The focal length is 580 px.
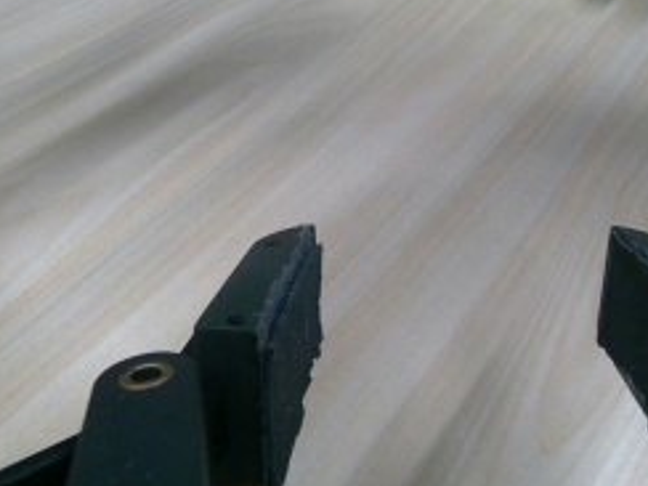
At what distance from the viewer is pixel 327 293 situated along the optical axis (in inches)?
7.21

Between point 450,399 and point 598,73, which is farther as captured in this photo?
point 598,73

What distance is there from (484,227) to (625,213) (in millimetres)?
53

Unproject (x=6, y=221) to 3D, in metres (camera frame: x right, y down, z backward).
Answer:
(-0.104, -0.007, -0.208)

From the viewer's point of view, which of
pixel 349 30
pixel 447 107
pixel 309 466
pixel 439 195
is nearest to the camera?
pixel 309 466

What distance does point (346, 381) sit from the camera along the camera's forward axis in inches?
6.52

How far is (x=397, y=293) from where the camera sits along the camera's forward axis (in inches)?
7.13

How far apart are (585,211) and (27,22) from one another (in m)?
0.25

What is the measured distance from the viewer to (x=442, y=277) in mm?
183

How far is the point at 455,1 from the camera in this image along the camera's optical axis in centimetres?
27.6

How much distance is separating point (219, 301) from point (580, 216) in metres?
0.15

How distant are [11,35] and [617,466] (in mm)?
288

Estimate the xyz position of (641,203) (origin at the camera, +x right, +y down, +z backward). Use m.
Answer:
(0.116, -0.015, -0.196)

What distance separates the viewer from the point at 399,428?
0.513 feet

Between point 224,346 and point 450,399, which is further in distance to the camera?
point 450,399

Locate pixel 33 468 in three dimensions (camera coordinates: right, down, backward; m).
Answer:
(-0.031, 0.024, -0.068)

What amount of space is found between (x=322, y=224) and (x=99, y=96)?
0.366ft

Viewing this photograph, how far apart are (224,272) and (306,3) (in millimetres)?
154

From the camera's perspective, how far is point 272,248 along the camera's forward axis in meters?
0.10

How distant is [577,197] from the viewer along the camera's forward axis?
199 millimetres

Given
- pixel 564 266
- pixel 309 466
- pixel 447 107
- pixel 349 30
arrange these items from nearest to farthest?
pixel 309 466 → pixel 564 266 → pixel 447 107 → pixel 349 30

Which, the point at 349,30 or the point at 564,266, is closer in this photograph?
the point at 564,266

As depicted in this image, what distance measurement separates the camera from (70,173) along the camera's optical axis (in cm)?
21.9
